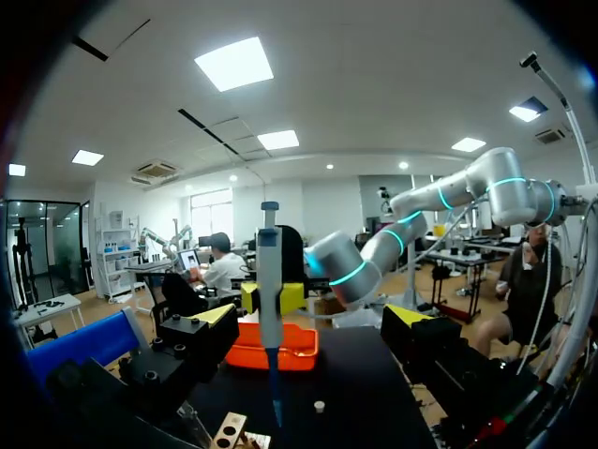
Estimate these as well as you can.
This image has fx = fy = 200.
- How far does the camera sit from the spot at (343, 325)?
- Around 1.75 m
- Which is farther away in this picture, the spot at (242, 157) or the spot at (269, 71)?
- The spot at (242, 157)
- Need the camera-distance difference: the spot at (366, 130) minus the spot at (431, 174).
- Around -2.15 m
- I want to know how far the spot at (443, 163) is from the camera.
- Around 3.84 m
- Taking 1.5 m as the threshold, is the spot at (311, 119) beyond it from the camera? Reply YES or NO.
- YES
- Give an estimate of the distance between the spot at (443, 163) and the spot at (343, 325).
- Around 4.57 m
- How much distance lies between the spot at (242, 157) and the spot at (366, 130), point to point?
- Around 2.34 m
